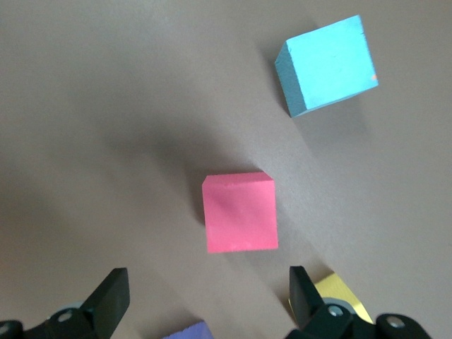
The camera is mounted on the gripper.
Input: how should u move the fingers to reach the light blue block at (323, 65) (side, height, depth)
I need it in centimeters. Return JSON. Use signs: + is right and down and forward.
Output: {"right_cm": 8.9, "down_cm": -13.7, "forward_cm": 6.9}
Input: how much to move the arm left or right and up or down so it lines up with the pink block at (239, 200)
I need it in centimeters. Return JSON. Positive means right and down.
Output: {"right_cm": 2.1, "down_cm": -2.8}
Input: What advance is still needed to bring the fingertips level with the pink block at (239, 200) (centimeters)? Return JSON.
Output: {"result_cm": 6.3}
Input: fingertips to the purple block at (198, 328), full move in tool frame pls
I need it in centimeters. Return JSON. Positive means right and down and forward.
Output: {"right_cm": -1.8, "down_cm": 12.0, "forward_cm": 10.8}
